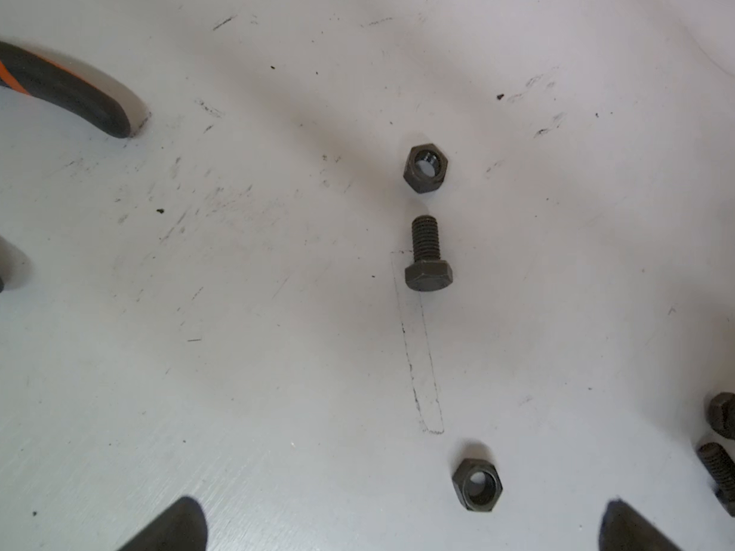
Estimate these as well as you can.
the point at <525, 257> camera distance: 8.6 inches
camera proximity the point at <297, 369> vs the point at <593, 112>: the point at <297, 369>
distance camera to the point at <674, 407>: 8.4 inches
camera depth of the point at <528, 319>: 8.3 inches
